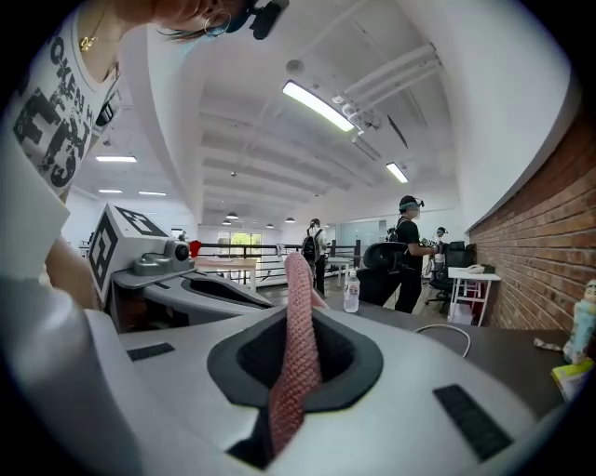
The camera depth at the point at column 323, row 159 is 3.65m.
Between the point at column 242, row 167 and the point at column 297, row 123, the object deeper in the scene is the point at column 242, row 167.
In this image, the depth of the point at column 319, row 204 is roughly 5.71m.
From the lens, the point at column 242, row 119 is about 2.12m away.
The point at column 198, row 124 sits 2.01m from the camera.
In camera coordinates, the point at column 190, row 292 has a depth of 0.09m.
From the point at column 198, row 124 to the point at column 242, row 119 it is 0.96m.
The point at column 190, row 292 and the point at column 242, row 167 sit about 4.66m from each other.
